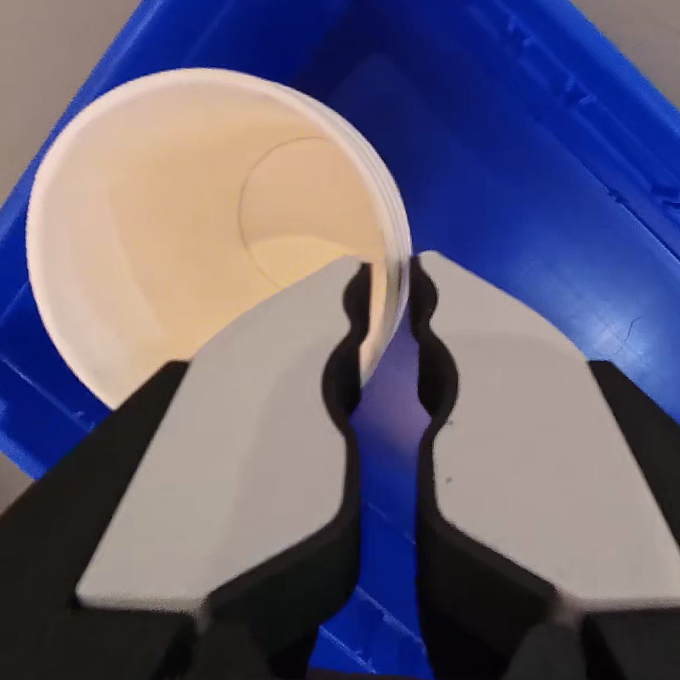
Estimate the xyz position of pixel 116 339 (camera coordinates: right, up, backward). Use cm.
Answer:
(-5.5, 0.1, -16.4)

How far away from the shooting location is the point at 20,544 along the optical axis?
7.3cm

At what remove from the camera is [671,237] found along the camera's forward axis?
22.3 centimetres

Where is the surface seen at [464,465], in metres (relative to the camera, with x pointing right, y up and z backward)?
(0.016, -0.015, -0.077)

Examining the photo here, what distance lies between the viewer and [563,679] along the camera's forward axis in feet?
0.182

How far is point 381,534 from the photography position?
0.306 meters

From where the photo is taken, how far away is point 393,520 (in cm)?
31.3

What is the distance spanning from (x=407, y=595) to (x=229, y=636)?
0.244 metres

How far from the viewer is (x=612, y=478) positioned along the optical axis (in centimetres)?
7.4

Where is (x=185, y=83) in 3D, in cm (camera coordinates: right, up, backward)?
(-3.2, 5.6, -13.3)

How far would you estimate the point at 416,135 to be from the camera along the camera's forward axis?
251 mm

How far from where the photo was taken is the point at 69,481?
0.080 metres

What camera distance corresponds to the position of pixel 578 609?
6.2 cm
